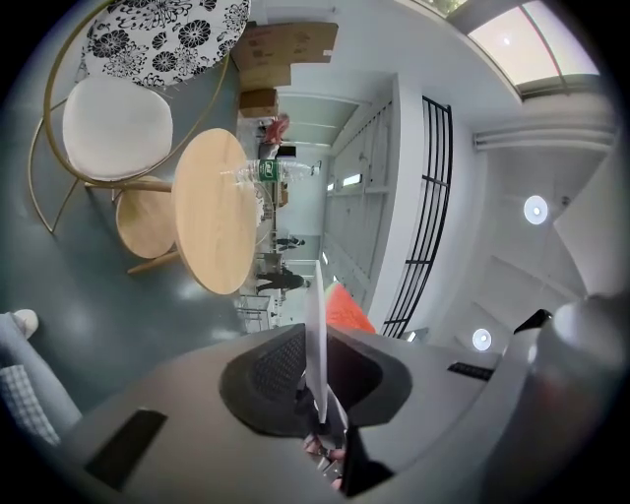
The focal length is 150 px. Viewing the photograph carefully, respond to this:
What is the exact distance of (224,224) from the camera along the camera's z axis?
42.8cm

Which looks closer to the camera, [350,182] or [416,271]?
[416,271]

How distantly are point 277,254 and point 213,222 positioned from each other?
4.057 meters

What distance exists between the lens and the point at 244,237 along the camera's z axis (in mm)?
603

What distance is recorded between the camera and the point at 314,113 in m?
3.082

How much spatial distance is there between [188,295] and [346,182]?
12.665 feet

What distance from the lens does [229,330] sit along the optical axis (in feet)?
5.649

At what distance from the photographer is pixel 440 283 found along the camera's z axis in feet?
8.970

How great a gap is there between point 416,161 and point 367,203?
150.3 cm

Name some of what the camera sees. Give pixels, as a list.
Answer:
- watermelon [346, 307]
- plate [315, 315]

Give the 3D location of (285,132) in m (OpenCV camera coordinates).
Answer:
(-0.916, -4.144, 4.309)

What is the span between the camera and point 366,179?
3.019m

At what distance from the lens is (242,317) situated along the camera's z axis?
2.255 m

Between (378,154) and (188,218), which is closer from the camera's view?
(188,218)

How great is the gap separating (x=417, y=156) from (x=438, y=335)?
4.260 meters

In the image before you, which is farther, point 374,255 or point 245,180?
point 374,255

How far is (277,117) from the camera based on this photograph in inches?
119.97

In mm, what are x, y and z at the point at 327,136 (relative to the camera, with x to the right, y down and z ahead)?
(534, -4126, 4521)
